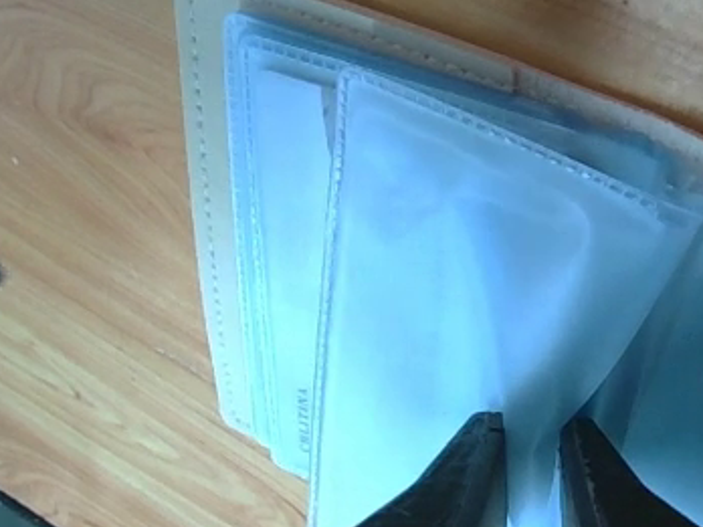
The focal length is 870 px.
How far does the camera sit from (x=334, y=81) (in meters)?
0.134

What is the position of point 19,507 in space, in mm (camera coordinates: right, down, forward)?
(-110, 84, 321)

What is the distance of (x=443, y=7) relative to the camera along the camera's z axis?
12.5 centimetres

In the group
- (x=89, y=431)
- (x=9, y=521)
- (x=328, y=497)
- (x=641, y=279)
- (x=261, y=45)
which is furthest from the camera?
(x=9, y=521)

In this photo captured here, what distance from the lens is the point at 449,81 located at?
126 mm

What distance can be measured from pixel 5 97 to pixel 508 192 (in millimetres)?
125

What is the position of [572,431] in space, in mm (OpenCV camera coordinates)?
(33, 25, 125)

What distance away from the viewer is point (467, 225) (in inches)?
4.95

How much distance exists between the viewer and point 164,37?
16.3 cm

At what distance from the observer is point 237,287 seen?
184 mm

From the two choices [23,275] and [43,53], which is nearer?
[43,53]

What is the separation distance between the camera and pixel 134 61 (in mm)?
171

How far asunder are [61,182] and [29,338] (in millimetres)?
63

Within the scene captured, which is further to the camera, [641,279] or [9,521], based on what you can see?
[9,521]

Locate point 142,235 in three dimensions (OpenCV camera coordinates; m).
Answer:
(-0.042, -0.005, 0.197)

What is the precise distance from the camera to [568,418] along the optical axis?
131 mm

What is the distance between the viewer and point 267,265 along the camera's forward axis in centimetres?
16.7

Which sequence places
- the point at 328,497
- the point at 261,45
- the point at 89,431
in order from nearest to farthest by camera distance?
the point at 261,45 → the point at 328,497 → the point at 89,431

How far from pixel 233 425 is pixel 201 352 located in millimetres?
20

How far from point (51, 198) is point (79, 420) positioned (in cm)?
7.7

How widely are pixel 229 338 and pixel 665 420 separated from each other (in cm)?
10.2

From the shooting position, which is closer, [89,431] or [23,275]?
[23,275]

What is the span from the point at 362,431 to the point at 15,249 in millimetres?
112
